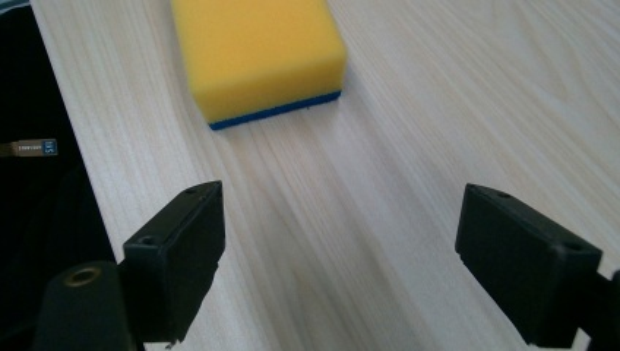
the sponge at column 256, row 50 distance from lens ... 13.7 cm
farther one between the point at column 512, row 92 and the point at column 358, row 242 ... the point at column 512, row 92
camera range to the point at column 174, row 307 ... 6.5 cm
the point at column 296, row 328 z distance from camera ... 13.5 cm
